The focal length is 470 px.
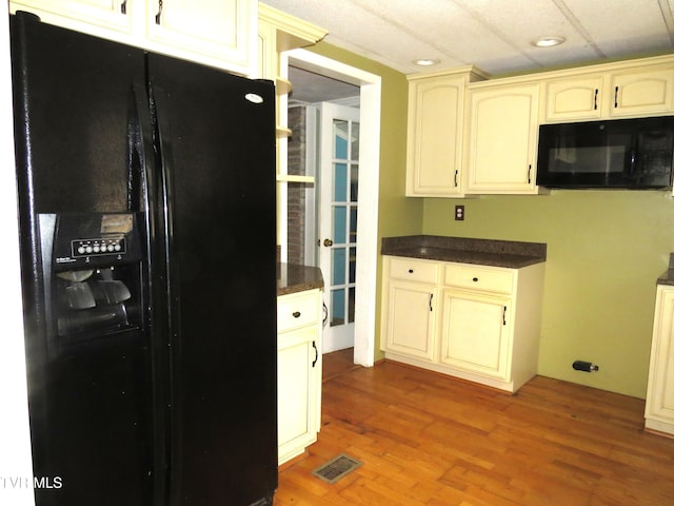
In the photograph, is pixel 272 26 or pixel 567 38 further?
pixel 567 38

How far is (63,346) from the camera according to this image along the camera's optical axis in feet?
4.00

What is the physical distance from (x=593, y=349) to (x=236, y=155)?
2910 millimetres

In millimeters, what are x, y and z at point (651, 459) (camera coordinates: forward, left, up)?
(2404, -1594, -1044)

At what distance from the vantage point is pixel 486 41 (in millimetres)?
2832

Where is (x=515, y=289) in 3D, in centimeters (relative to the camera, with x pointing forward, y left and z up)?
(308, -116, -24)

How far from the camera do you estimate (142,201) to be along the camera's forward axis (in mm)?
1316

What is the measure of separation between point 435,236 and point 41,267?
323cm

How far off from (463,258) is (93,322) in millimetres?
2565

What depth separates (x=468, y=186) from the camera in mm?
3461

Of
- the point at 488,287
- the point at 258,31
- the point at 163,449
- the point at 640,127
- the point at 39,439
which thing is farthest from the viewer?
the point at 488,287

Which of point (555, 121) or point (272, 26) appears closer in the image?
point (272, 26)

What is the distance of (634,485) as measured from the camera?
2.17 meters

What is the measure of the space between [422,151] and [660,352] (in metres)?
2.03

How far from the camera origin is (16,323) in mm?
812

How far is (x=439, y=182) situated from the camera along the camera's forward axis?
11.8 ft

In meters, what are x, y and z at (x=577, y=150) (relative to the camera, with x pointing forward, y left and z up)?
(2.92, -1.48, 0.63)

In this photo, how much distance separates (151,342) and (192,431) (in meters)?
0.36

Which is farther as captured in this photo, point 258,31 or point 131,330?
point 258,31

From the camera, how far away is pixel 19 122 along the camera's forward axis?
1129 millimetres

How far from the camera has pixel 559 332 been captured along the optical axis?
3432 mm

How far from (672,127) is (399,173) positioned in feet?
5.74

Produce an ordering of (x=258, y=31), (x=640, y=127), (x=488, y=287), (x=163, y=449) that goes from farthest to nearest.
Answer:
(x=488, y=287), (x=640, y=127), (x=258, y=31), (x=163, y=449)
